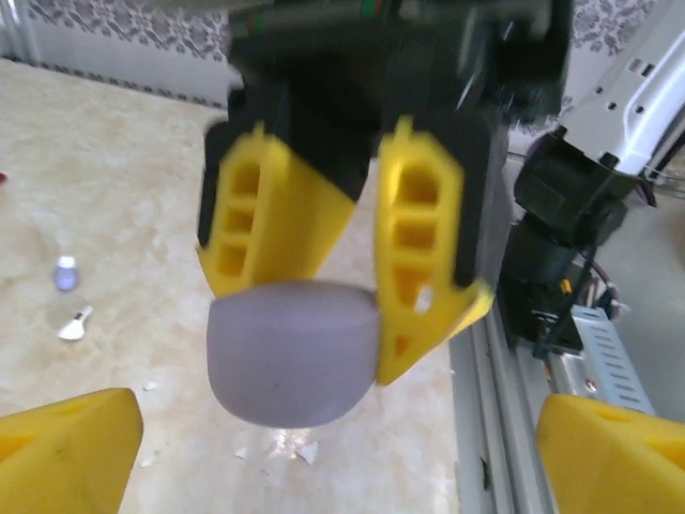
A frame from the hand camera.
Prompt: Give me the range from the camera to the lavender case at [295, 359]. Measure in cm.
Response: Approx. 8.4cm

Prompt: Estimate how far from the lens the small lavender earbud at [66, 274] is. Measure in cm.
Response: Approx. 32.6cm

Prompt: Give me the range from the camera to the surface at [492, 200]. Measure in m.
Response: Approx. 0.091m

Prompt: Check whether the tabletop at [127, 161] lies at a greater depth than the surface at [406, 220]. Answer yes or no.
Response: Yes

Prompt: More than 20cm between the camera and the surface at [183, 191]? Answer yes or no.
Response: Yes

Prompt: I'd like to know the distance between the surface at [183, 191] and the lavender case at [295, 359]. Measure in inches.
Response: Approx. 16.3in

